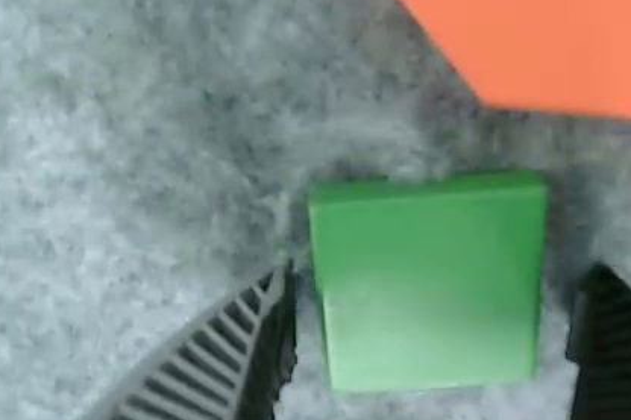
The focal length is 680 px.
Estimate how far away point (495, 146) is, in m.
0.107
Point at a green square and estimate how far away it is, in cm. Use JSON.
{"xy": [428, 270], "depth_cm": 10.8}
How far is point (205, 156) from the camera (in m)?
0.108
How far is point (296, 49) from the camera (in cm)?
10.2
